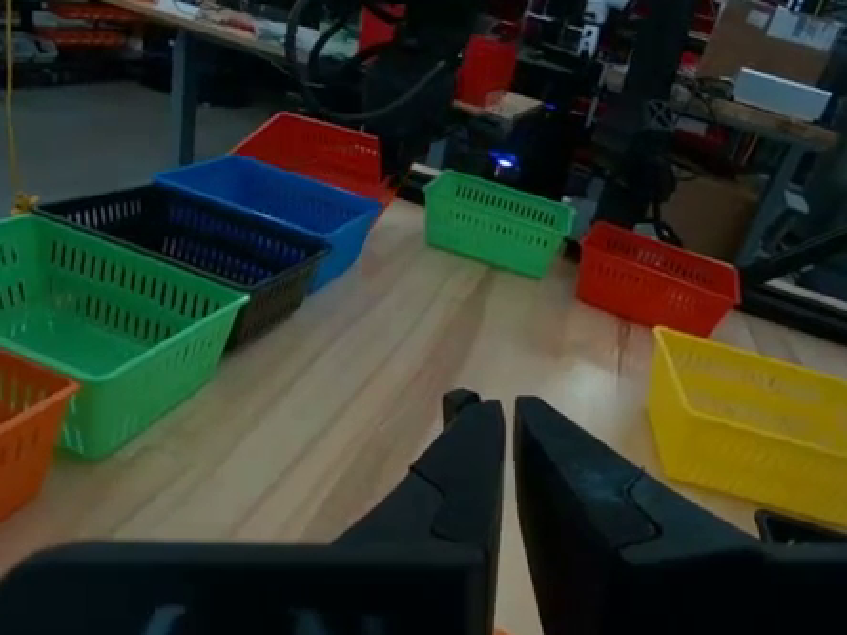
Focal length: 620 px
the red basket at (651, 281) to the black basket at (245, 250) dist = 37.2 cm
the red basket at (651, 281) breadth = 14.7 cm
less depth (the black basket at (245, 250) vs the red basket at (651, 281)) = the black basket
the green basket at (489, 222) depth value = 64.2 cm
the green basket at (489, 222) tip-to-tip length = 14.9 cm
